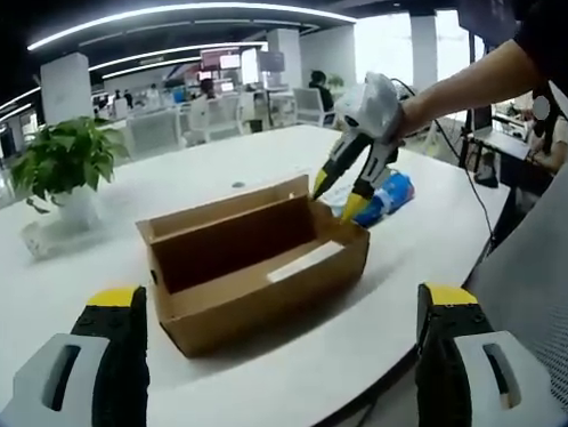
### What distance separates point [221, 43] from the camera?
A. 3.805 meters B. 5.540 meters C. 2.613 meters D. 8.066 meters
B

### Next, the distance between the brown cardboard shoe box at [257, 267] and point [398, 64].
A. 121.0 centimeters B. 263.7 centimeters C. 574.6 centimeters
C

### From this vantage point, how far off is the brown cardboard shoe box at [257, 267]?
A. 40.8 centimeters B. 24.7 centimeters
A

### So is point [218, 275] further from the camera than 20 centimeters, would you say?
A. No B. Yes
B

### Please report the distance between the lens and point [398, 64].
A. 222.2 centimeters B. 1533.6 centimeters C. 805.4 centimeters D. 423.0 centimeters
D

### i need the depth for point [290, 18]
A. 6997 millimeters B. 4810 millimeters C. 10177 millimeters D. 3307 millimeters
B

